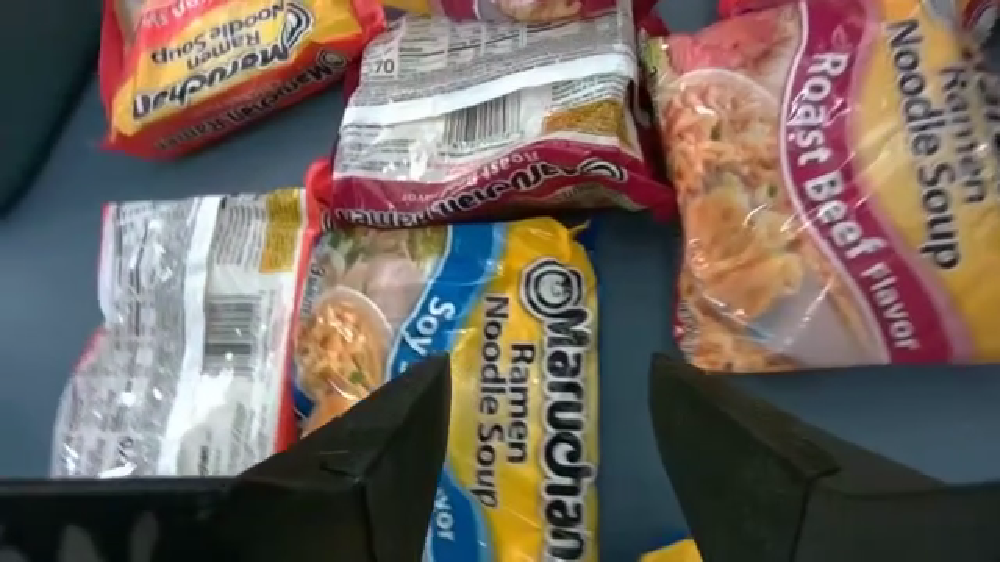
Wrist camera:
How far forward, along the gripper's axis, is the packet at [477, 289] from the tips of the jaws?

6.1cm

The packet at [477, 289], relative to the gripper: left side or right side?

left

